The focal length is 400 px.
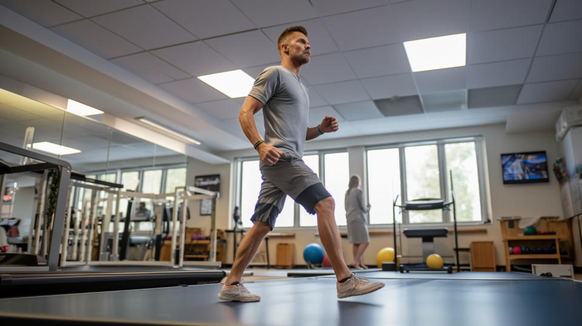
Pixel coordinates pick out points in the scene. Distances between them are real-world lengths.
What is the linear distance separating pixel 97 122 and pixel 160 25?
8.98 ft

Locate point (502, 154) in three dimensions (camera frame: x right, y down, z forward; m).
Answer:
(3.99, -0.15, 7.62)

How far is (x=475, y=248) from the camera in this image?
7.16 metres

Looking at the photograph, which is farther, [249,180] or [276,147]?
[249,180]

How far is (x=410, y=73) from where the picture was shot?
18.2 ft

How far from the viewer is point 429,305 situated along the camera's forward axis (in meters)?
1.41

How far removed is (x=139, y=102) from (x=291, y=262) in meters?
4.60

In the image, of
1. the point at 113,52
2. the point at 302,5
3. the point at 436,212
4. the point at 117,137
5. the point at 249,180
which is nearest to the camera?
the point at 302,5

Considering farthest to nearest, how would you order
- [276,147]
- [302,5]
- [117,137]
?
[117,137] > [302,5] > [276,147]

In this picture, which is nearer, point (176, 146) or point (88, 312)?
point (88, 312)

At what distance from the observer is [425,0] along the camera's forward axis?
3891 millimetres

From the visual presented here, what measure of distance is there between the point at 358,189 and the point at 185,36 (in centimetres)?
331

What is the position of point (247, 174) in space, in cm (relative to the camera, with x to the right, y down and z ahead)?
(-107, 29, 984)

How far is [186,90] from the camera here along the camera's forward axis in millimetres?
6156

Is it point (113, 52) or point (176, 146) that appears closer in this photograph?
point (113, 52)

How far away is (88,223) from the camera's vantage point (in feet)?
19.5

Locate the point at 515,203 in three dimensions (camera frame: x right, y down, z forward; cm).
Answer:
(411, 74, 739)

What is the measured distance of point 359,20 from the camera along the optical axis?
4262mm

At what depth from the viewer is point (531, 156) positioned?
7.41m

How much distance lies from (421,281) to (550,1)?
3024 millimetres

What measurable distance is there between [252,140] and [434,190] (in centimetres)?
722

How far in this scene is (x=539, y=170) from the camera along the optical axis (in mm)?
7297

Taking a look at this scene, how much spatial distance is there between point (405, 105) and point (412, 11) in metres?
2.84
